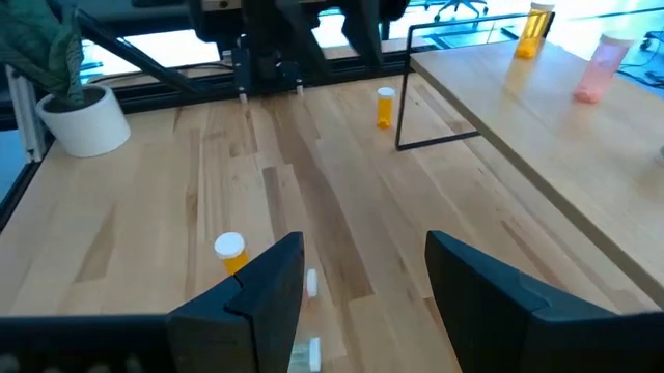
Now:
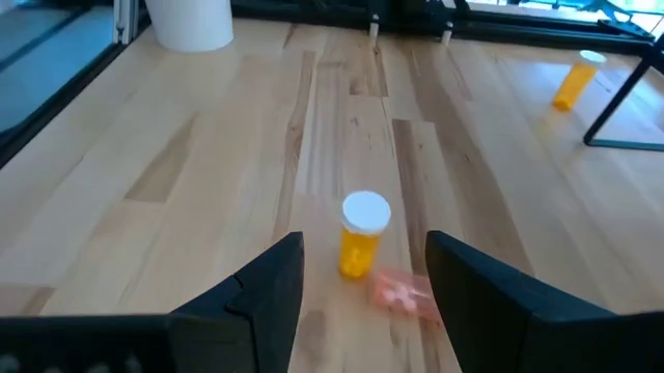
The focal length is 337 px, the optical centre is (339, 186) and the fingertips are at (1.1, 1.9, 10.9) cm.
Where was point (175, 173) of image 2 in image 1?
[108, 254]
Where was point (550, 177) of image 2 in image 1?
[372, 181]
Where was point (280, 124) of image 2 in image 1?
[180, 196]
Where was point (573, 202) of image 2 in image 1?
[386, 195]
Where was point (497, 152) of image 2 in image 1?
[337, 173]
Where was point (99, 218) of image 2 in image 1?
[59, 300]
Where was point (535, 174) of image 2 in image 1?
[362, 182]
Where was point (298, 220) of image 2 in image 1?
[201, 261]
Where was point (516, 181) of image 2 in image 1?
[349, 191]
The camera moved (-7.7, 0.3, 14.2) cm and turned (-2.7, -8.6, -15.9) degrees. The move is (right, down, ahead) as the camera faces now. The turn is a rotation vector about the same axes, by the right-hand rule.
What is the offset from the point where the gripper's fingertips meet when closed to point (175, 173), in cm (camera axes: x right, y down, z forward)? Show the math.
Same point in image 1: (108, 254)
Lens distortion: small
With the camera's turn undone = (108, 254) rotated by (2.7, 8.6, 15.9) degrees = (170, 179)
Parallax in y = 179 - 173 = 6 px, too small to triangulate
Estimated depth ≈ 26.9 cm
Right of the camera = (x - centre x) * depth / focal length = (175 - 339) * 26.9 / 337 = -13.1 cm
Down from the camera = (y - centre y) * depth / focal length = (173 - 186) * 26.9 / 337 = -1.0 cm
Offset = (right, down, depth) - fingertips = (-13.1, -1.0, 26.9) - (1.1, 1.9, 10.9) = (-14.2, -2.9, 16.0) cm
Would the fingertips close on that exact spot? no
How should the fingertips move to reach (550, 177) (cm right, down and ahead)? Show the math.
Same point in image 1: (372, 181)
Lens distortion: small
With the camera's turn undone = (372, 181) rotated by (2.7, 8.6, 15.9) degrees = (426, 182)
Parallax in x = 426 - 550 = -124 px
Pixels from centre = 426 - 339 = 87 px
Depth = (focal length * move right - pixels from centre * move ahead) / parallax = (337 * (-7.7) - 87 * 14.2) / (-124) = (-2594.9 - 1235.4) / (-124) = -3830.3 / (-124) = 30.9 cm
Right of the camera ≈ 19.6 cm
Down from the camera ≈ -0.8 cm
Offset = (right, down, depth) - fingertips = (19.6, -0.8, 30.9) - (1.1, 1.9, 10.9) = (18.5, -2.7, 20.0) cm
Would the fingertips close on that exact spot? no
